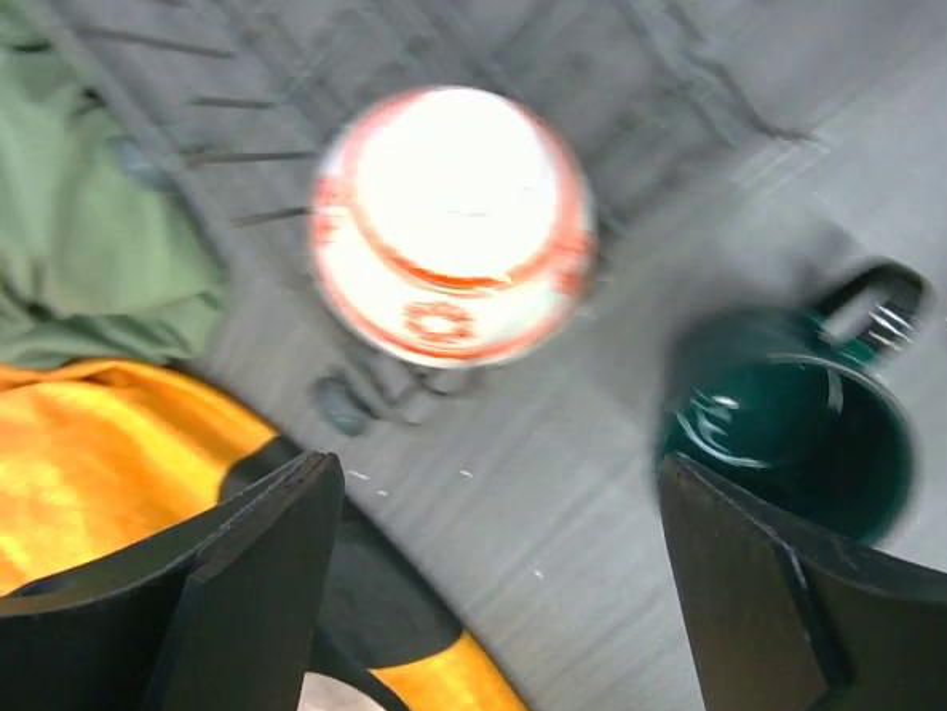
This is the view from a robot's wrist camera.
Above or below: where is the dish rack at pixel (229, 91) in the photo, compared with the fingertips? above
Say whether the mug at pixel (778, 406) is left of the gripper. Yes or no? no
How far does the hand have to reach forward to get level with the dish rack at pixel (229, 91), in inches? 8.9 in
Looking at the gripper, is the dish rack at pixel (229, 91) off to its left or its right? left
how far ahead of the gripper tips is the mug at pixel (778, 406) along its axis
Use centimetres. 9.6 cm
